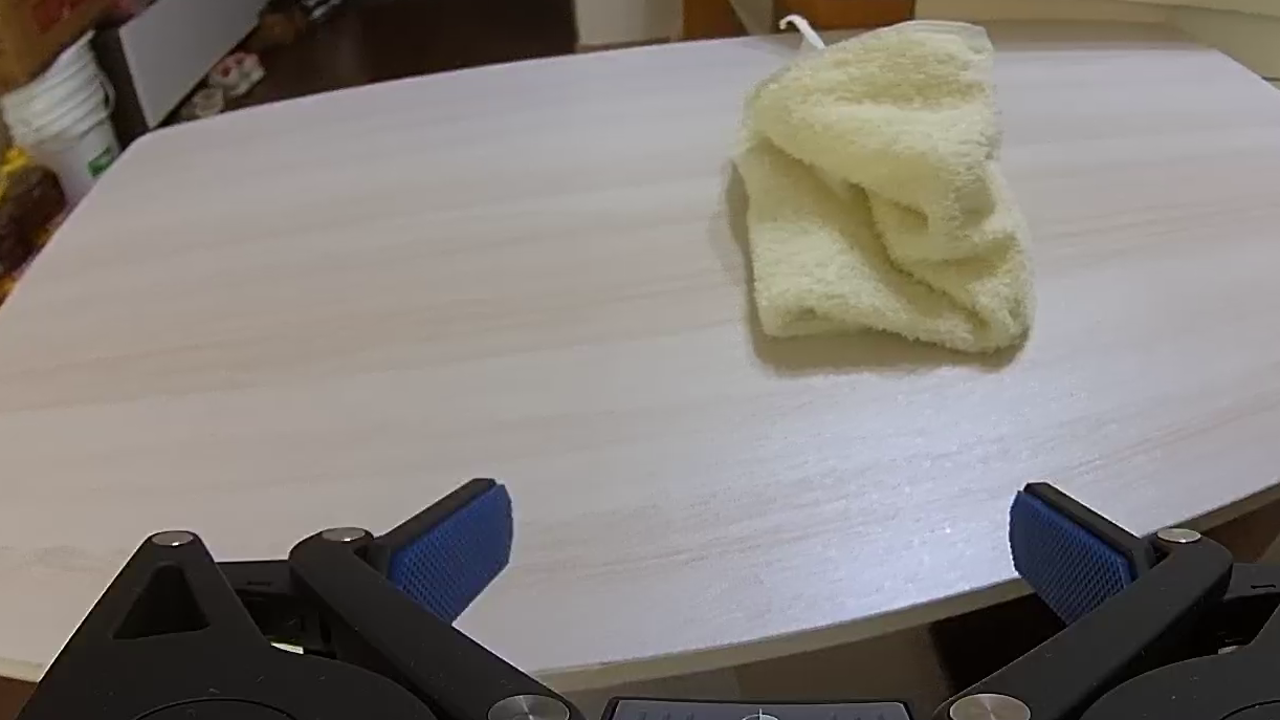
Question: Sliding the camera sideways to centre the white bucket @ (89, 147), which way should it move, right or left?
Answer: left

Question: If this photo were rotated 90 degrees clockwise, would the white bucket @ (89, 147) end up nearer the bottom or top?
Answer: top

